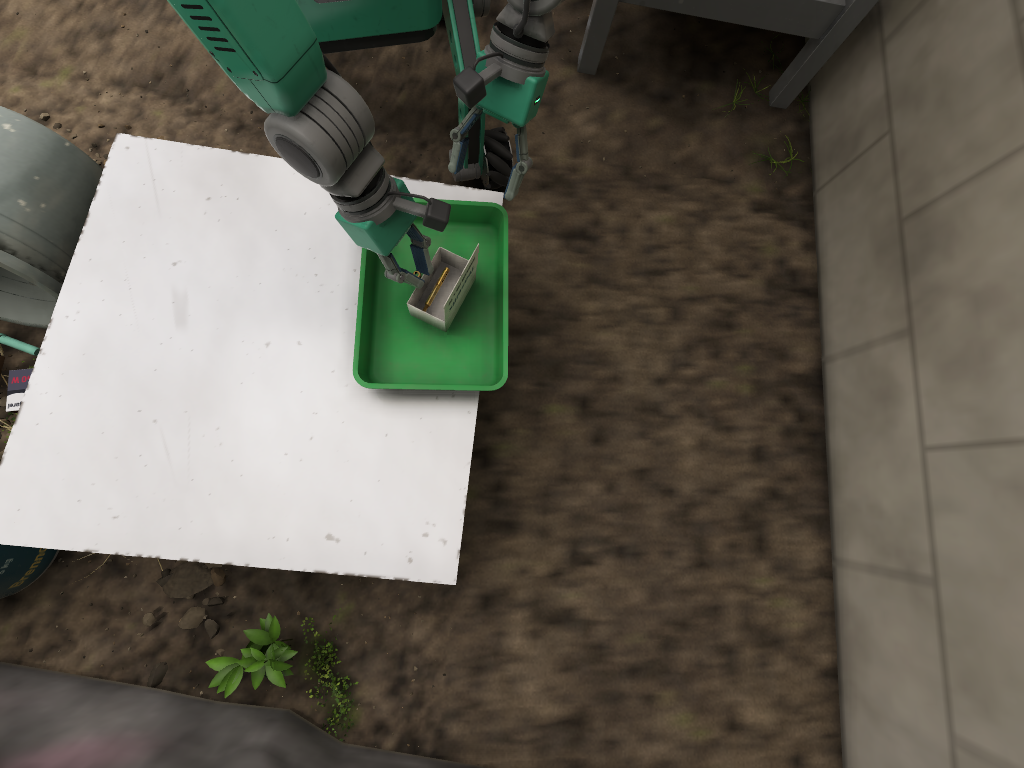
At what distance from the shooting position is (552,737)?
765 millimetres

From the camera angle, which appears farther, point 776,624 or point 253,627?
point 776,624

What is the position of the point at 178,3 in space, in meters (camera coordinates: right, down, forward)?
(-0.233, -0.265, 0.319)

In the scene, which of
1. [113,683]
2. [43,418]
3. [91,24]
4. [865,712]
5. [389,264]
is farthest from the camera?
[91,24]

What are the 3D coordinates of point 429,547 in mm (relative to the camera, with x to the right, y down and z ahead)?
(-112, 221, 618)

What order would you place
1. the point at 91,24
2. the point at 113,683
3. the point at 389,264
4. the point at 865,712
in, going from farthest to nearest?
1. the point at 91,24
2. the point at 865,712
3. the point at 113,683
4. the point at 389,264

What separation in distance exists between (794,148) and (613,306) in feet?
2.035

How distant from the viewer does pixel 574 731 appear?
2.529 ft

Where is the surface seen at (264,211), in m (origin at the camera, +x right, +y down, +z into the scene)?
(-0.378, -0.263, 0.697)

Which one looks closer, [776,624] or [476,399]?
[476,399]

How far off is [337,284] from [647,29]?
1018 millimetres

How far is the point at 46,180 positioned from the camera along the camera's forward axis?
2.259 feet

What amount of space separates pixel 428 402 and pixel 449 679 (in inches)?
18.95

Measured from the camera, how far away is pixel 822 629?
0.845 metres

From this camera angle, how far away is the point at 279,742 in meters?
0.657

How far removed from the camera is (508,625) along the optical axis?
0.792m

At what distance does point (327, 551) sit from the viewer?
604 mm

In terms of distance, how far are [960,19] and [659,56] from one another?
549 millimetres

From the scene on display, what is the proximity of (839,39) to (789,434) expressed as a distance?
0.807 m

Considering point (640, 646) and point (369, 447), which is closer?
point (369, 447)

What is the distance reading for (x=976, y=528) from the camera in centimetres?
63.5

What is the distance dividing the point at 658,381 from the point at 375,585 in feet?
2.130

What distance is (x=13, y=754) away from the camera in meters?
0.572
